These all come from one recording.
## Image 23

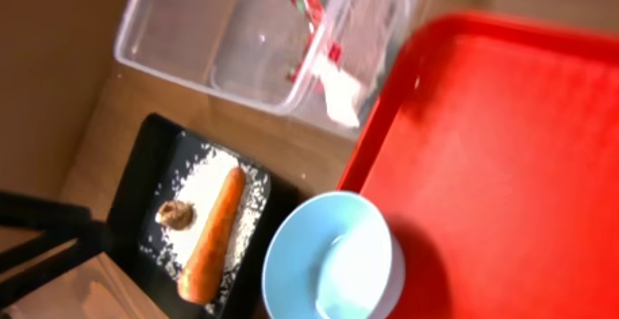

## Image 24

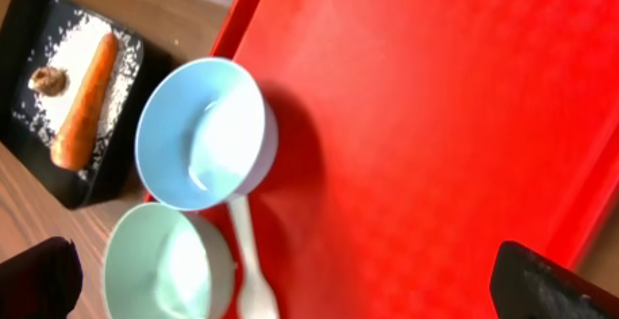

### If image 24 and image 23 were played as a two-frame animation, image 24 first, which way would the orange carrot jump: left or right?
Right

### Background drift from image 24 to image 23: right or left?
Right

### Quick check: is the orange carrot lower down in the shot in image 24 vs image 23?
No

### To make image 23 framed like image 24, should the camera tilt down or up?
Down

